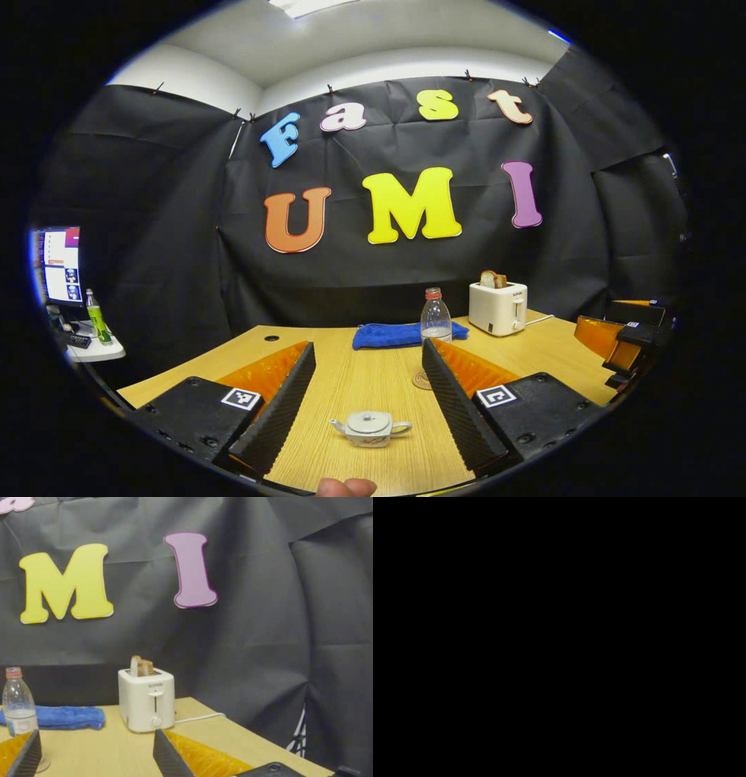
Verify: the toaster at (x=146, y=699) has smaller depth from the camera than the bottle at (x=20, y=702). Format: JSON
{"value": false}
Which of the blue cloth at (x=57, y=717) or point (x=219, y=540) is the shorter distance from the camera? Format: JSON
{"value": "blue cloth at (x=57, y=717)"}
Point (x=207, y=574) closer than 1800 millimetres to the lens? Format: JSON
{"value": true}
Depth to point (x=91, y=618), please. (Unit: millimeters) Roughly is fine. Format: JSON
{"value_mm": 694}
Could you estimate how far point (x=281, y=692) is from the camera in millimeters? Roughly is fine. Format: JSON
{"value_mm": 735}
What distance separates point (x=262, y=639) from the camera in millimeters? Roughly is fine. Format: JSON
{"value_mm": 752}
